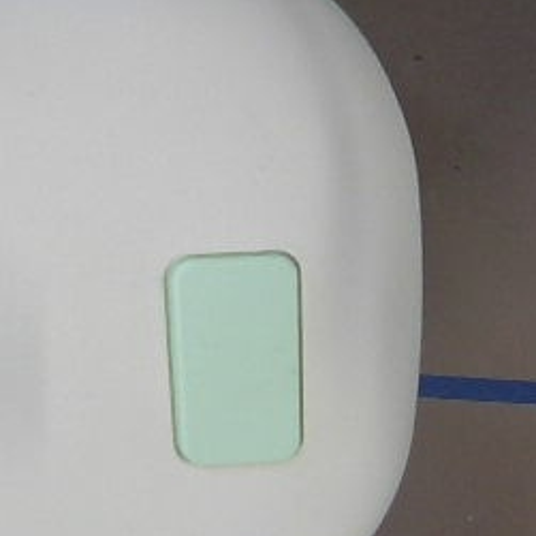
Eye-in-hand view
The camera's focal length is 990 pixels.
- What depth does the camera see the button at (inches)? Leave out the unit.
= 7.5
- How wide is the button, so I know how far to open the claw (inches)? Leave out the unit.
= 1.0
